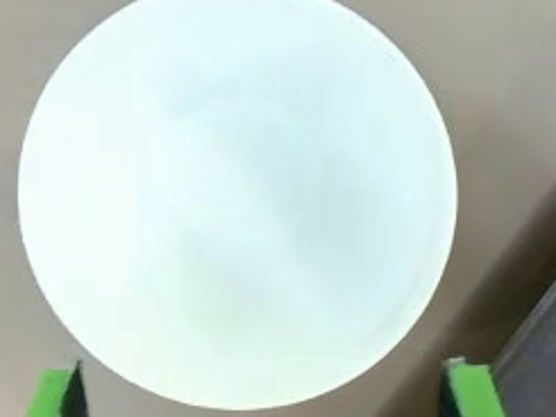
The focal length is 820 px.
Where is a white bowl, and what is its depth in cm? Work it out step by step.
Location: (237, 180)
Edges: (19, 194), (455, 194)
Size in pixels = 455 − 19 = 436 px
Real size ≈ 10.9 cm
Distance from the camera = focal length × real size / size in pixels = 820 × 10.9 / 436 = 20.5 cm
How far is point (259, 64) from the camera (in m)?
0.20
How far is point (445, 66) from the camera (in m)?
0.24
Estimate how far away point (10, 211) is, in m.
0.26
